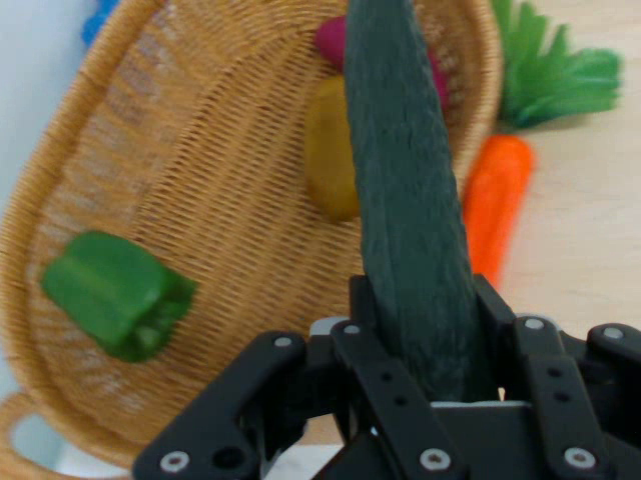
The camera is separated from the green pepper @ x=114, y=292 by 14.0 in.
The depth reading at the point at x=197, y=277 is 16.4 in.
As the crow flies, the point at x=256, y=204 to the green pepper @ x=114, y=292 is 4.5 in.
